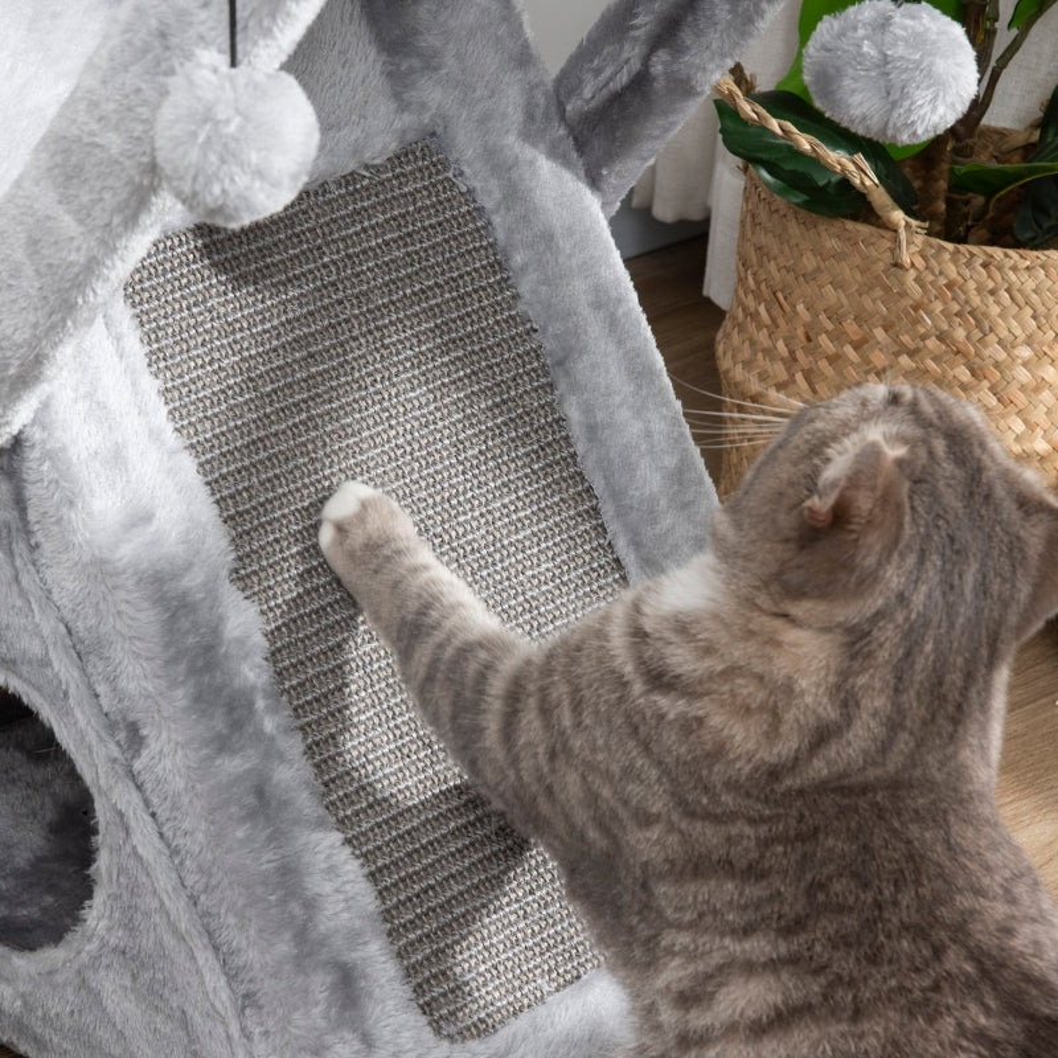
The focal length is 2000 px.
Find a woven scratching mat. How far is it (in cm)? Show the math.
Position in the image: (470, 467)
Endpoints: (318, 189), (489, 1029)
Size in the image = sqrt((489 - 318)^2 + (1029 - 189)^2) = 857 px
True size ≈ 34.0 cm
Distance from the camera = focal length * true size / size in the image = 2000 * 34.0 / 857 = 79.3 cm
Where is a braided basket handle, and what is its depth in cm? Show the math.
Position in the image: (832, 162)
Endpoints: (721, 80), (922, 233)
Size in the image = sqrt((922 - 721)^2 + (233 - 80)^2) = 253 px
True size ≈ 11.4 cm
Distance from the camera = focal length * true size / size in the image = 2000 * 11.4 / 253 = 90.1 cm
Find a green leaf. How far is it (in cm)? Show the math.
Position in the image: (803, 167)
Endpoints: (718, 114), (914, 204)
Size in the image = sqrt((914 - 718)^2 + (204 - 114)^2) = 216 px
True size ≈ 10.3 cm
Distance from the camera = focal length * true size / size in the image = 2000 * 10.3 / 216 = 95.4 cm
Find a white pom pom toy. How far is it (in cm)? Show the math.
Position in the image: (234, 140)
Endpoints: (201, 52), (262, 216)
Size in the image = sqrt((262 - 201)^2 + (216 - 52)^2) = 175 px
True size ≈ 5.1 cm
Distance from the camera = focal length * true size / size in the image = 2000 * 5.1 / 175 = 58.3 cm
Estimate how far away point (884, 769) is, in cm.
69.1
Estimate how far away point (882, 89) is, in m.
0.72
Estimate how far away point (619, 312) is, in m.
0.86
